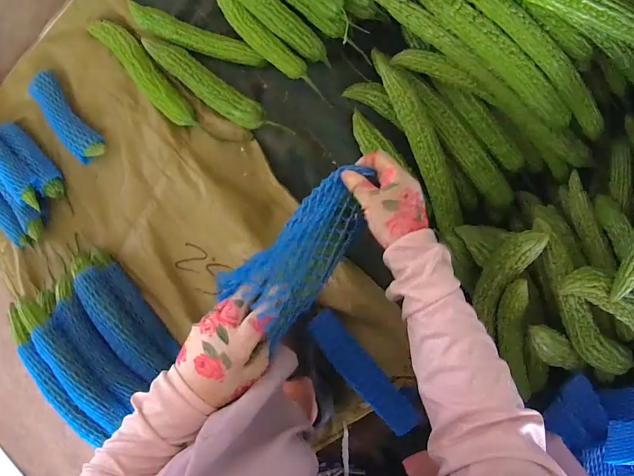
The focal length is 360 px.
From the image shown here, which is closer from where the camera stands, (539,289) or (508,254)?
(508,254)

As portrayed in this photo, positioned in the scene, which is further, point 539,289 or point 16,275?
point 16,275

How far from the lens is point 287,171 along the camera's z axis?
0.549 meters

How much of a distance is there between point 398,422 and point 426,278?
0.306 m

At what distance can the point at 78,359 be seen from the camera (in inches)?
17.85

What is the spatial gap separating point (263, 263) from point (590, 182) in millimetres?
527

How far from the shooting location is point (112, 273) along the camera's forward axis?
1.783 ft

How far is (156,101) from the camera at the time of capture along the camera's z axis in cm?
51.4

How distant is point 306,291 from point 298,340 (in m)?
0.178

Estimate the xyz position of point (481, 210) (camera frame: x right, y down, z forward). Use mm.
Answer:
(267, -44, 541)

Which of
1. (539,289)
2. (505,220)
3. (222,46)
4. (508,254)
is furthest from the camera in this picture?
(505,220)

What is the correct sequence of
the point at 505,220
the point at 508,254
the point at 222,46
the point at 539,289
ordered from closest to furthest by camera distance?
1. the point at 508,254
2. the point at 539,289
3. the point at 222,46
4. the point at 505,220

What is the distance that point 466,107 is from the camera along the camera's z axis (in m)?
0.465

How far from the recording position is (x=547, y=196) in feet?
1.689

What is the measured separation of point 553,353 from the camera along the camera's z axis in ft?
1.219

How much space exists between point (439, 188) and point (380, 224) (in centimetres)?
17.8

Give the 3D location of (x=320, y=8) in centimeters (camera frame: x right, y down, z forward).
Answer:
(1.4, -31.4, 42.7)

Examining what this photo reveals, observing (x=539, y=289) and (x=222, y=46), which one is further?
(x=222, y=46)

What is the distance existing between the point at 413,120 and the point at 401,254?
216 mm

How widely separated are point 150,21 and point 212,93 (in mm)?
170

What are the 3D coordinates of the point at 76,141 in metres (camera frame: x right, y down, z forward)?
(-0.410, -0.172, 0.508)

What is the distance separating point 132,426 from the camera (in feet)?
0.922

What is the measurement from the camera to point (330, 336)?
0.534 metres
